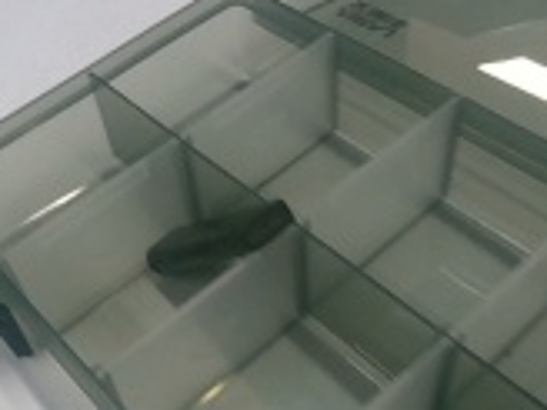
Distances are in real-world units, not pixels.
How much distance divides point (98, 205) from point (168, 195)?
0.025m

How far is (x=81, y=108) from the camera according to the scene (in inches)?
9.46

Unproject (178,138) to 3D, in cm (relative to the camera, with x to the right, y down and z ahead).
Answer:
(-2.8, -1.9, 21.1)

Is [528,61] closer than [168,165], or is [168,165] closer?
[168,165]

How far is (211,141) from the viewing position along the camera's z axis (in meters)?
0.222

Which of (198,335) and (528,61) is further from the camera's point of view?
(528,61)

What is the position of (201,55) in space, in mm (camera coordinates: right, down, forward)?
(-25, -51, 252)

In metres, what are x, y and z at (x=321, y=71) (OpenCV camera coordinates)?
(0.015, -0.043, 0.243)

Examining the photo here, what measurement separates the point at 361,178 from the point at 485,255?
0.054 metres

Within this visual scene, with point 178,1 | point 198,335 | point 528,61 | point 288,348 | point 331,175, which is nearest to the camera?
point 198,335

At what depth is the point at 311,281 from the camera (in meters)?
0.199

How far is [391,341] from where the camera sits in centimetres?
18.3

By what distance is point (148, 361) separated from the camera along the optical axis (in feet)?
0.558

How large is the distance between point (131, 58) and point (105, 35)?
3.41 inches

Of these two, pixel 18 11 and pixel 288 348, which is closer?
pixel 288 348

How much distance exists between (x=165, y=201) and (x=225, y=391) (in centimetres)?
6.0

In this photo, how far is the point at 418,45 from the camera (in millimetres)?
297

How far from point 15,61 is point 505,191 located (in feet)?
0.682

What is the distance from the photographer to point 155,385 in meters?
0.177

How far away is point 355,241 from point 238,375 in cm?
5.2

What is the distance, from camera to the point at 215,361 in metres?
0.192

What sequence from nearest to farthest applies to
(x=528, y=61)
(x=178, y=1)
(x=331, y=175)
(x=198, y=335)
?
(x=198, y=335) → (x=331, y=175) → (x=528, y=61) → (x=178, y=1)

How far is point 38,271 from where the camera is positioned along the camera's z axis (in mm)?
197
